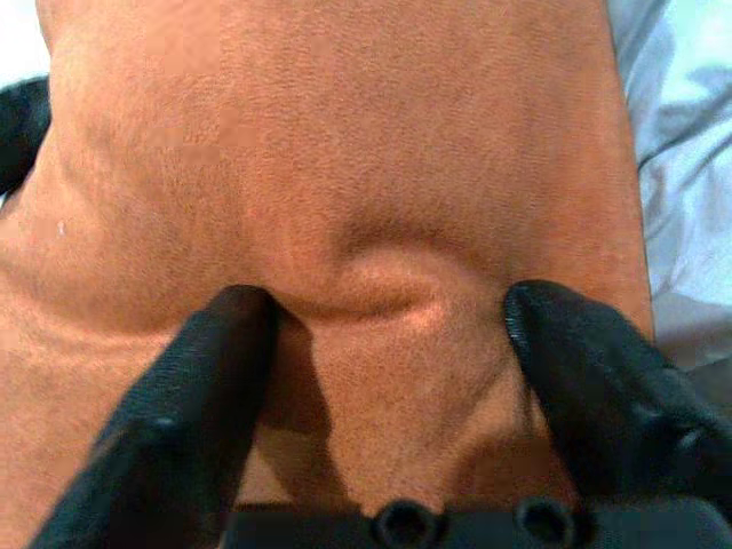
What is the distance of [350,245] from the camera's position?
0.087m

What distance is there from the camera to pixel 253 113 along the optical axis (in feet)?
0.278

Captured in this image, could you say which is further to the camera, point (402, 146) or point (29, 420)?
point (29, 420)

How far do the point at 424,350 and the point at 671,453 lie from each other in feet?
0.133

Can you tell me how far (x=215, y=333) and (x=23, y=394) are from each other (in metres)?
0.067

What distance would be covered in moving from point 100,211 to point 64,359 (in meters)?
0.036

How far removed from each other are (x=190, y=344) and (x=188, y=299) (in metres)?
0.030

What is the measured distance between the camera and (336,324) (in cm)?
9.3

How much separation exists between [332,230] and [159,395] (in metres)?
0.040

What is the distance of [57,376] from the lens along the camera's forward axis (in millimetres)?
107

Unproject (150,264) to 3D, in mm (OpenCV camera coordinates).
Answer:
(-47, -1, 101)

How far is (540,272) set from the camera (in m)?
0.101

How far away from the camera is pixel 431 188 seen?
0.087 meters

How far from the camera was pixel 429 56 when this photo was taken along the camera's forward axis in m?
0.087

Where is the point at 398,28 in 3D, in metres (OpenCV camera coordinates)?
(0.006, -0.045, 0.086)

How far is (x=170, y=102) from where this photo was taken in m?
0.089

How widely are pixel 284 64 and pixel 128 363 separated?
0.238ft

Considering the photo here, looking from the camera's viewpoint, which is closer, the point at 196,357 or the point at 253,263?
the point at 196,357

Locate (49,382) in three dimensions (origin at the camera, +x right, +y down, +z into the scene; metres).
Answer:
(-0.074, 0.027, 0.108)

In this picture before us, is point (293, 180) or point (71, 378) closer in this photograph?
point (293, 180)

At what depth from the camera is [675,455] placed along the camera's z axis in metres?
0.060
